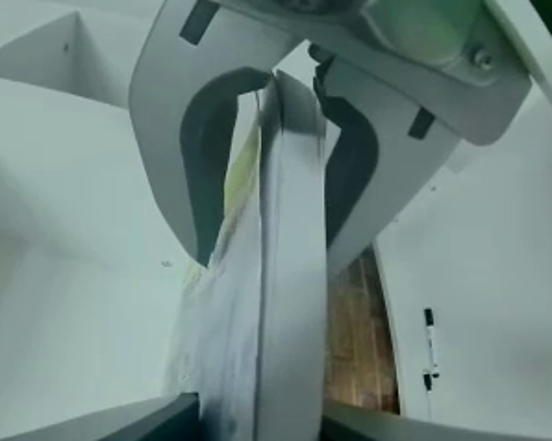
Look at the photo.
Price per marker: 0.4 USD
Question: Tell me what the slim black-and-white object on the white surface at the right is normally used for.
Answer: It looks like a marker pen, which is normally used for writing or drawing.

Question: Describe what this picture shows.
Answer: A grey robotic gripper is positioned around a tall, thin, pale object, with white surfaces on both sides, a strip of brown wooden floor below and a slim black-and-white pen-like item at the right.

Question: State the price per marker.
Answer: The price per marker is 0.4 USD.

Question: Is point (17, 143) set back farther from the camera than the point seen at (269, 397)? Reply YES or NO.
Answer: YES

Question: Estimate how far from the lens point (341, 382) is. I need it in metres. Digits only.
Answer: 0.494

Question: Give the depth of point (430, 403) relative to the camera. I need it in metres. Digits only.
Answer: 0.467

